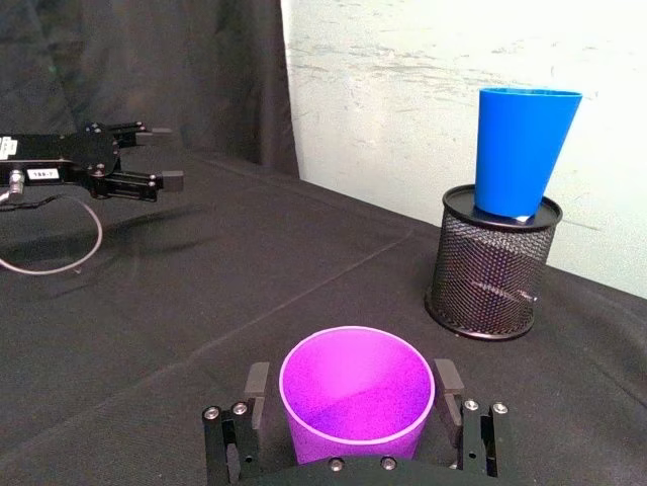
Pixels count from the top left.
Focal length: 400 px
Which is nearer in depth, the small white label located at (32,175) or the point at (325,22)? The small white label located at (32,175) is closer to the camera.
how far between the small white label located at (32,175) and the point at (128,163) Around 0.428 metres, point to point.
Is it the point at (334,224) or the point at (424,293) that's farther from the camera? The point at (334,224) is further away.
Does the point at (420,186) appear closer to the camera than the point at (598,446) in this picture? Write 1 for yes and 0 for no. 0
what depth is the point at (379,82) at It's 0.815 metres away.
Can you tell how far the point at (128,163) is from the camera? It's roughly 0.731 metres from the lens.
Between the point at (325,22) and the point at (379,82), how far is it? About 0.202 metres.
